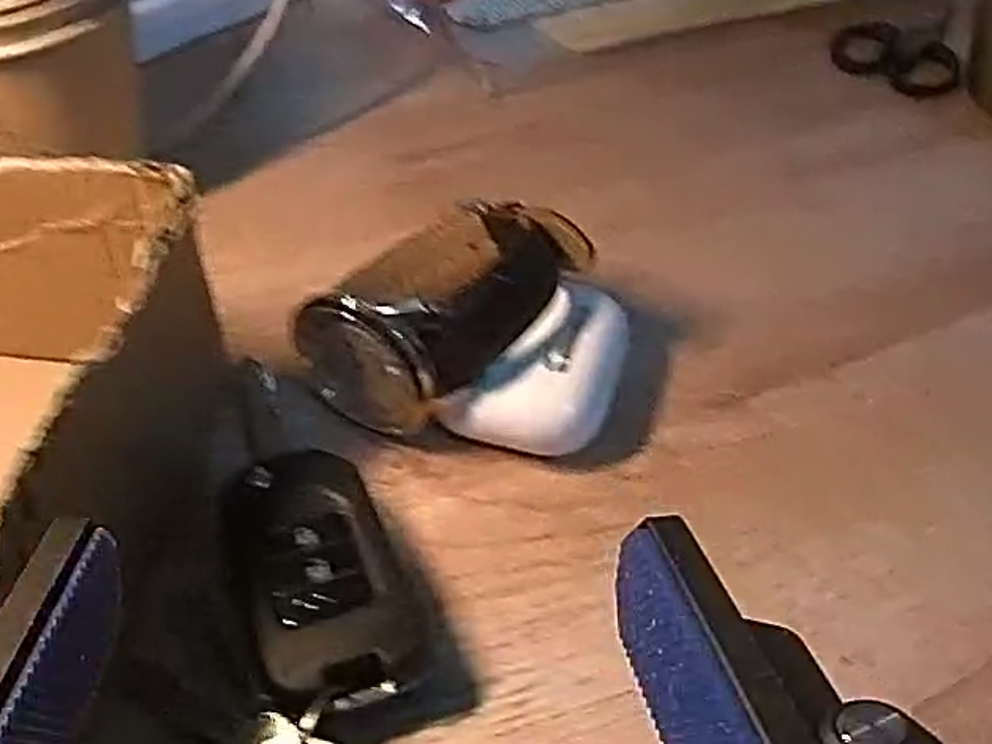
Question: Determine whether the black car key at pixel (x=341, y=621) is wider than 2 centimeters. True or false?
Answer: True

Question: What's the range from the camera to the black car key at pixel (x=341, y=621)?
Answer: That's 18.9 centimeters.

